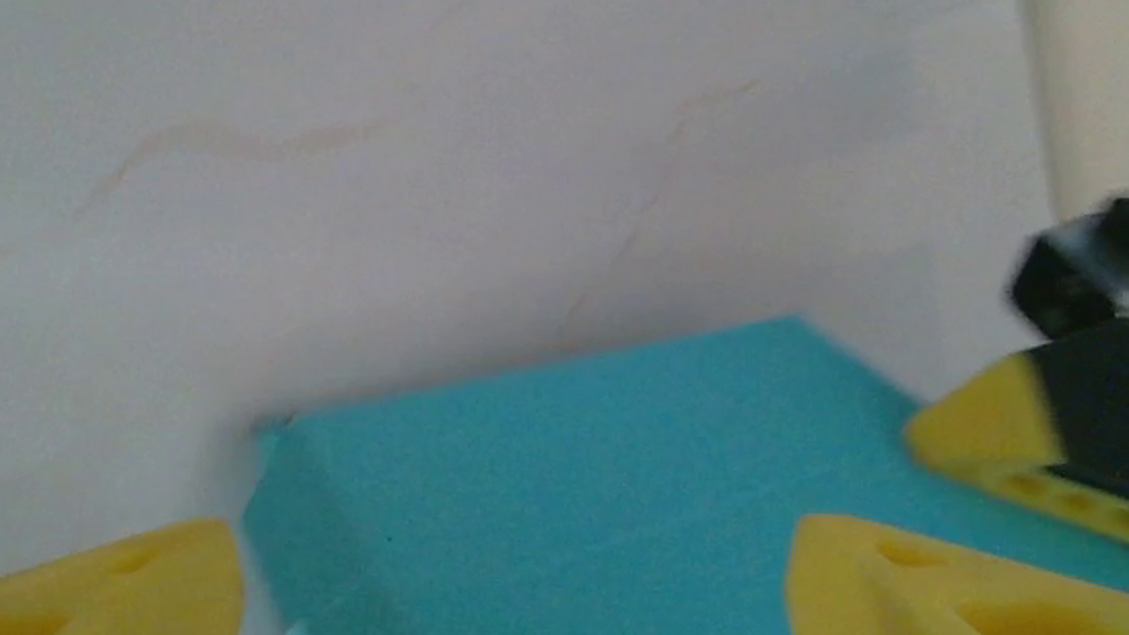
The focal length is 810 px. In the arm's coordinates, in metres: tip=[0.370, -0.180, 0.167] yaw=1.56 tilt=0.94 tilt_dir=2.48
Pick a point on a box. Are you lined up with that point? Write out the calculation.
Box: at (602, 526)
Spot straight below the gripper: (141, 509)
Offset right in the image ~ 0.078 m
Offset up in the image ~ -0.004 m
Image right, in the arm's axes = (cos(yaw), sin(yaw)) = (cos(1.56), sin(1.56)) = (0.011, 1.000)
Image up, in the arm's axes = (-sin(yaw), cos(yaw)) = (-1.000, 0.011)
Move = offset right * image right + offset up * image up = 0.078 * (0.011, 1.000) + (-0.004) * (-1.000, 0.011) = (0.005, 0.078) m
Goal = tip + move = (0.370, -0.180) + (0.005, 0.078) = (0.375, -0.102) m
Length of the move = sqrt(0.005**2 + 0.078**2) = 0.078 m
Lined up (within 0.02 m)? 0.078 >= 0.02, so no
